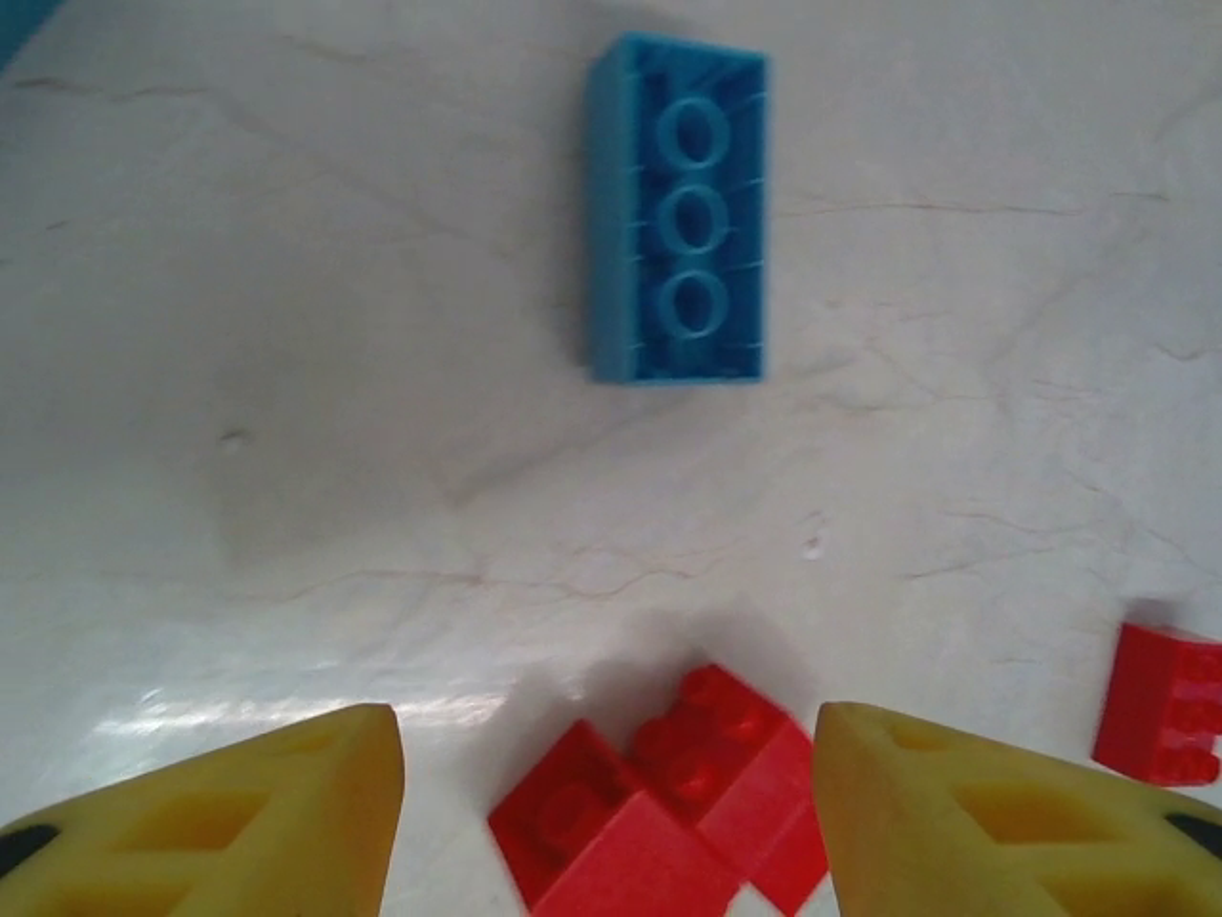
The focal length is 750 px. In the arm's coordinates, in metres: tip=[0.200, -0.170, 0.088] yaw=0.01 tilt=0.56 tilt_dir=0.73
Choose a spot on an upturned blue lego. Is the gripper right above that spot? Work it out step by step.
Upturned blue lego: pixel (678, 211)
Spot straight below the gripper: (457, 600)
Offset right in the image ≈ 0.041 m
Offset up in the image ≈ 0.080 m
Image right, in the arm's axes = (cos(yaw), sin(yaw)) = (cos(0.01), sin(0.01)) = (1.000, 0.010)
Image up, in the arm's axes = (-sin(yaw), cos(yaw)) = (-0.010, 1.000)
Move = offset right × image right + offset up × image up = 0.041 × (1.000, 0.010) + 0.080 × (-0.010, 1.000) = (0.040, 0.080) m
Goal = tip + move = (0.200, -0.170) + (0.040, 0.080) = (0.240, -0.090) m
Length of the move = √(0.040² + 0.080²) = 0.089 m
Lined up (within 0.02 m)? 0.089 ≥ 0.02, so no
